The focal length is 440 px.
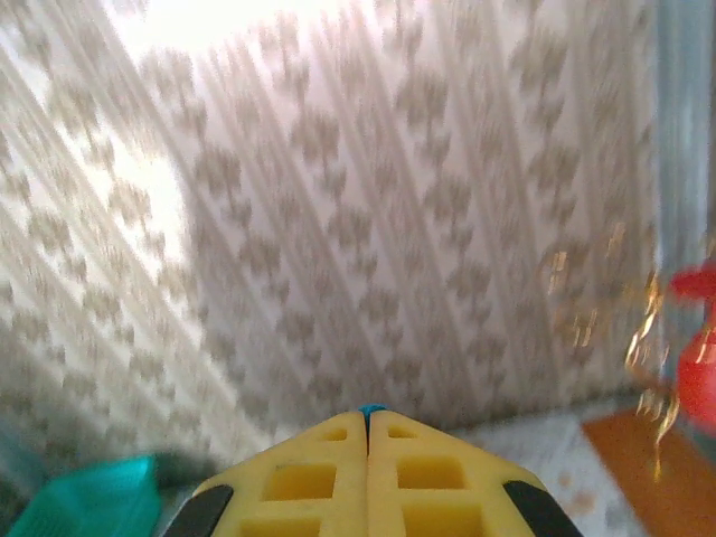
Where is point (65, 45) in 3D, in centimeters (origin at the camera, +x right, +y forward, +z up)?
(-35.4, 51.6, 26.6)

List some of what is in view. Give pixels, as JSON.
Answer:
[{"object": "green mesh basket", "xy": [90, 498]}]

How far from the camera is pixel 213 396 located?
0.78 m

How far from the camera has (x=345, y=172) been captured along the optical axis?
1.907ft

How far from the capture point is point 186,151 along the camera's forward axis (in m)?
0.57

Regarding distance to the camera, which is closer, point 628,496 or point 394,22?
point 394,22

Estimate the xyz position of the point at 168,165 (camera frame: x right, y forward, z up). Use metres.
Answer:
(-0.259, 0.583, 0.138)

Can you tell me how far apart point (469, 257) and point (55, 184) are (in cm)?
59.1

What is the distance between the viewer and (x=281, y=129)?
55.7 cm

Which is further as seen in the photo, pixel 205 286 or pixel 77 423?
pixel 77 423

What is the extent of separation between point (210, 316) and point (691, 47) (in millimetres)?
714

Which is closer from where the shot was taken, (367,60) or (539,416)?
(367,60)

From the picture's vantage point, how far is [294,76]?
0.53 metres

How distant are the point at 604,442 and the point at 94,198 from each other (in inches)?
32.86

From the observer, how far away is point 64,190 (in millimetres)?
604

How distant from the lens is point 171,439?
838 mm

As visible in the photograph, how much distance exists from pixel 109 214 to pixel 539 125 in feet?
1.96

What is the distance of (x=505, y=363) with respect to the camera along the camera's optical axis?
722 millimetres
